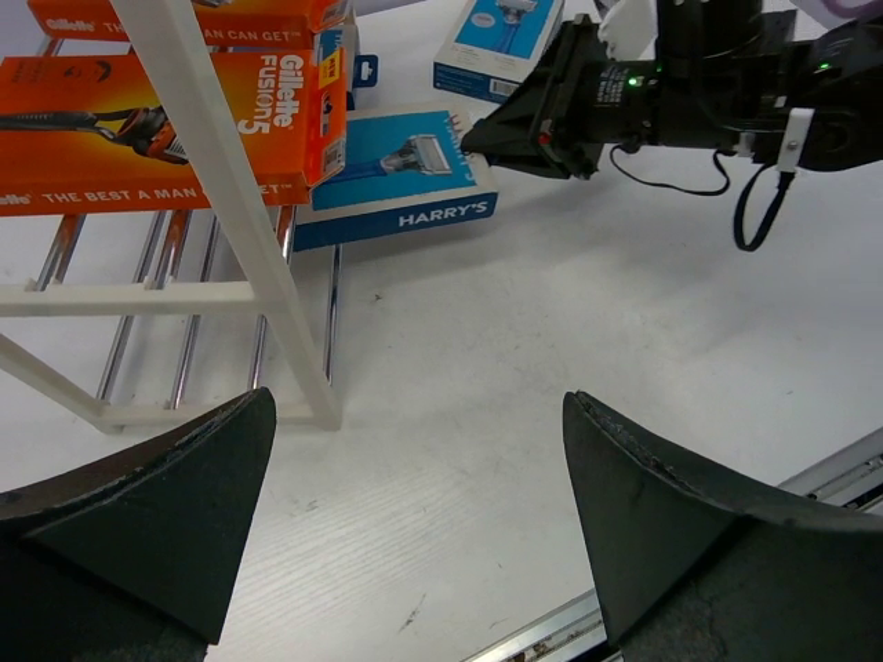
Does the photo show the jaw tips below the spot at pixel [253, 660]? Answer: No.
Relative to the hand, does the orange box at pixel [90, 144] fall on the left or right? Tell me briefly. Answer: Relative to the gripper, the orange box at pixel [90, 144] is on the left.
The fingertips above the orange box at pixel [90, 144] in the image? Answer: No.
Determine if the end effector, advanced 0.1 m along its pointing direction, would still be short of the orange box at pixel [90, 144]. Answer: Yes
